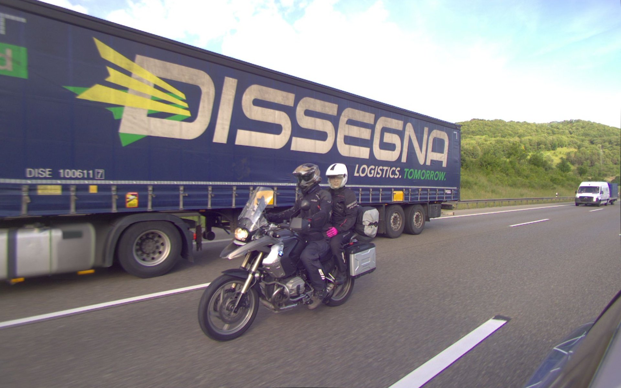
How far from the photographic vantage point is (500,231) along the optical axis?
11.8 m

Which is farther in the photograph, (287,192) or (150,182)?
(287,192)

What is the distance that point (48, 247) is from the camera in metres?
4.53

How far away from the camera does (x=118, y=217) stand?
6.51 metres

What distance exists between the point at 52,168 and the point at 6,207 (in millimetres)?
695

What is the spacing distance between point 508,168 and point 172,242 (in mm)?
74468

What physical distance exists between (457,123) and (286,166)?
841cm

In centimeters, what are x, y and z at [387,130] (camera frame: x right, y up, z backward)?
(244, 174, -966)

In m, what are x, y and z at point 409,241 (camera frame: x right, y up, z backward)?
(3.03, -1.44, -9.45)

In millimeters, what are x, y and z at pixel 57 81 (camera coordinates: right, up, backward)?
(-3547, 1494, -4569)

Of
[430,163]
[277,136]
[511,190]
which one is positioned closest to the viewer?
[277,136]

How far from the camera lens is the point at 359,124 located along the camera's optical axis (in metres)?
8.79

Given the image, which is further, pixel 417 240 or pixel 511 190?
pixel 511 190

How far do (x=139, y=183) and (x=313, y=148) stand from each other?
3897mm

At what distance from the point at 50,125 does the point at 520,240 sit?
457 inches

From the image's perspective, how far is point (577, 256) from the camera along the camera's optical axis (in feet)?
24.3

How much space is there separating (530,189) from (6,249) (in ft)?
228

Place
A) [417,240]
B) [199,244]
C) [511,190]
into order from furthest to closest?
[511,190]
[417,240]
[199,244]

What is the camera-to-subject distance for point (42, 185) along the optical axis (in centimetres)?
447

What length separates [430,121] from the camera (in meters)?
11.3

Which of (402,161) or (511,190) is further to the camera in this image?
(511,190)

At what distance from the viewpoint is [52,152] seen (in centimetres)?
455

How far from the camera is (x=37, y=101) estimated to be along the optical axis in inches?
177
